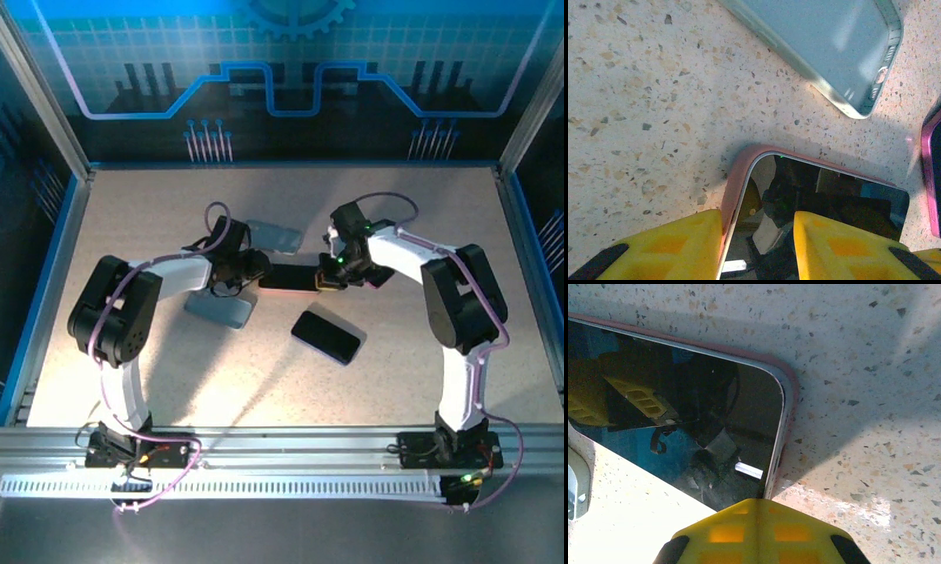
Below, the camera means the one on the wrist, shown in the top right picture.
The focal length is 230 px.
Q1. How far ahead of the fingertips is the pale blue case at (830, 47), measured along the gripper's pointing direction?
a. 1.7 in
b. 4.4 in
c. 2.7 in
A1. c

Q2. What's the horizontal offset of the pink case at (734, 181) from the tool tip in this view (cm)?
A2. left by 1.0 cm

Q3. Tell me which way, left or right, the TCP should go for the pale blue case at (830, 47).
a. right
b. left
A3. a

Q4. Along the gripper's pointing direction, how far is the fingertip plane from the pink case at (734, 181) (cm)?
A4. 1.2 cm

